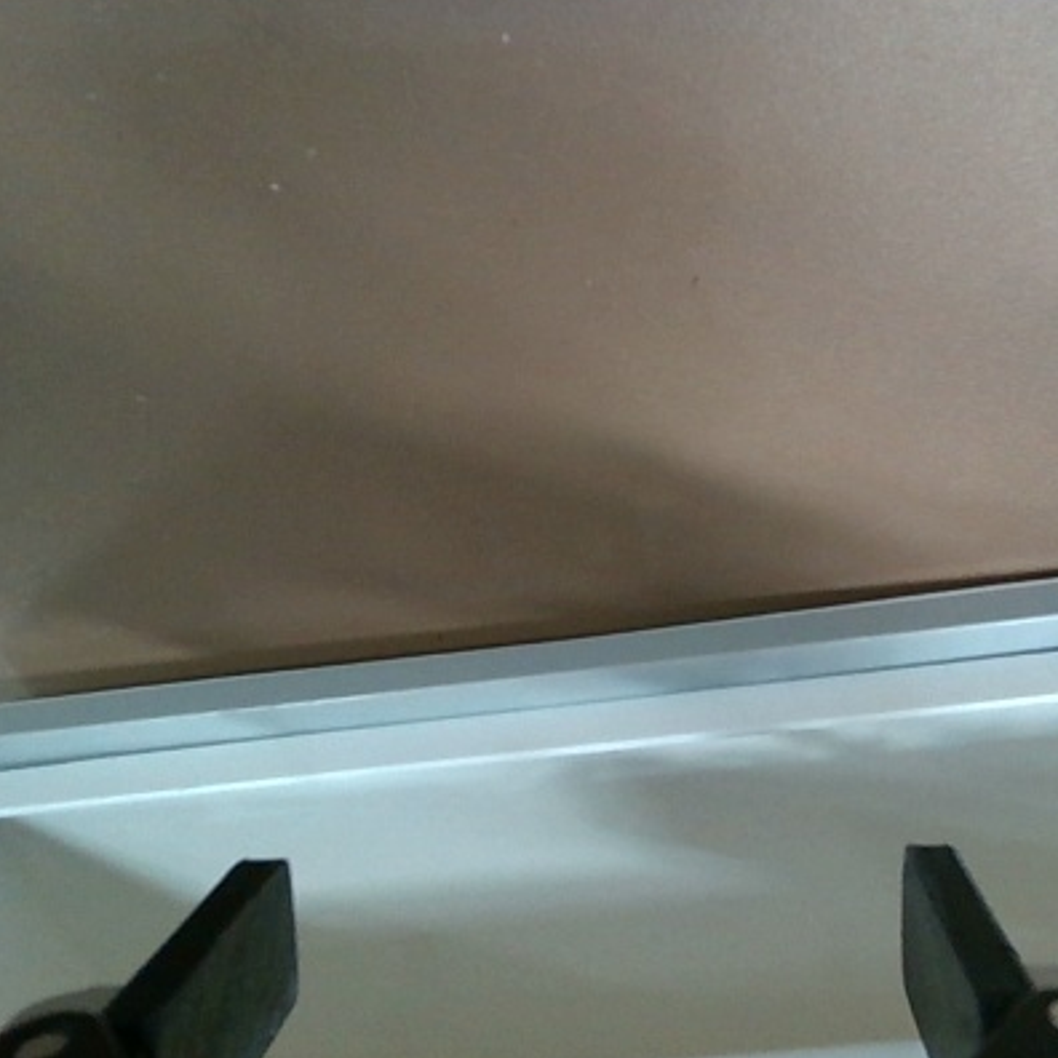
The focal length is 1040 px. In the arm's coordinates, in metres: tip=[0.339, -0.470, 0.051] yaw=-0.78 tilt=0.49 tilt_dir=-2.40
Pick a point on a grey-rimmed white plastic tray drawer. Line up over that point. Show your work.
Grey-rimmed white plastic tray drawer: at (610, 701)
Spot straight below the gripper: (621, 675)
Error right in the picture ≈ -0.003 m
Error up in the picture ≈ -0.006 m
Picture right, in the arm's axes = (cos(yaw), sin(yaw)) = (cos(-0.78), sin(-0.78)) = (0.711, -0.703)
Picture up, in the arm's axes = (-sin(yaw), cos(yaw)) = (0.703, 0.711)
Move = error right × picture right + error up × picture up = -0.003 × (0.711, -0.703) + (-0.006) × (0.703, 0.711) = (-0.006, -0.002) m
Target = tip + move = (0.339, -0.470) + (-0.006, -0.002) = (0.333, -0.472) m
Distance to move = √((-0.006)² + (-0.002)²) = 0.006 m
Lined up before the move (within 0.02 m)? 0.006 < 0.02, so yes
